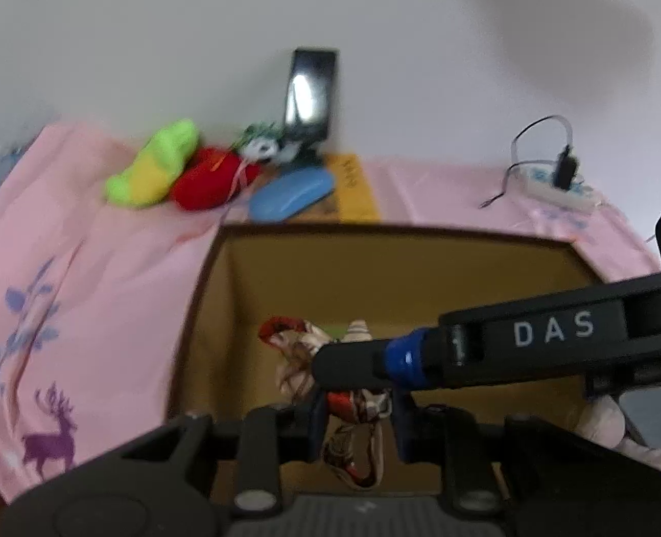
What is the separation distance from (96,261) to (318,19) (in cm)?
47.8

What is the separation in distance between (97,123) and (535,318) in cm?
74.0

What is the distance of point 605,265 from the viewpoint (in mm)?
481

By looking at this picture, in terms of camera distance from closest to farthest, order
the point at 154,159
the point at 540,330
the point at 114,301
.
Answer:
the point at 540,330 < the point at 114,301 < the point at 154,159

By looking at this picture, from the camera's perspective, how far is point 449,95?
0.612 m

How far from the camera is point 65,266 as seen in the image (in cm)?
38.6

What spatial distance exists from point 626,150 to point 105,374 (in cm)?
104.7

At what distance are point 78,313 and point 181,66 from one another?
1.401ft

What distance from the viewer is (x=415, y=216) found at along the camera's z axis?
52.4 cm

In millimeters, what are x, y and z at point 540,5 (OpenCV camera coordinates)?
(360, -491, 490)

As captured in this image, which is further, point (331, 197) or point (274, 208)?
point (331, 197)

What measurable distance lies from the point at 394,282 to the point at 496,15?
545 millimetres

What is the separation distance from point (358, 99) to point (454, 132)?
0.191 metres

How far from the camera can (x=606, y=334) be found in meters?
0.056

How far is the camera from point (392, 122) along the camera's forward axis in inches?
25.18

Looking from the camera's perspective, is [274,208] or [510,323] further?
[274,208]

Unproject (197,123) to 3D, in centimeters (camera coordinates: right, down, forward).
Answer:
(-23.5, -25.4, 60.4)

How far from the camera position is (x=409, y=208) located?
0.540 meters

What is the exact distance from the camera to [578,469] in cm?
5.6

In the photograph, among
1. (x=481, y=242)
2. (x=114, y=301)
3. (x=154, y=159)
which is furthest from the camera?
(x=154, y=159)

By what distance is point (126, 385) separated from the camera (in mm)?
291

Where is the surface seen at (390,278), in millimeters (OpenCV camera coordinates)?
(50, 9, 322)

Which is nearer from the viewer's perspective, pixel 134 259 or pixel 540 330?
pixel 540 330
